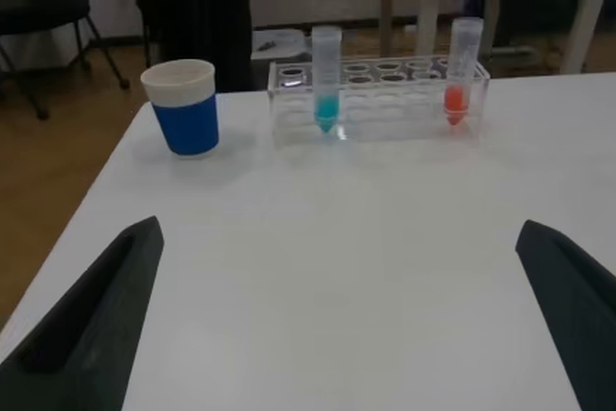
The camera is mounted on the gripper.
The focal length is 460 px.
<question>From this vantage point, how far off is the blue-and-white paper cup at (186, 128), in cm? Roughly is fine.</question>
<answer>49</answer>
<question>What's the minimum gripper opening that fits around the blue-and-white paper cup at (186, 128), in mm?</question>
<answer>65</answer>
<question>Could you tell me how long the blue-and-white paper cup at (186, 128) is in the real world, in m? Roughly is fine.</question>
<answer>0.10</answer>
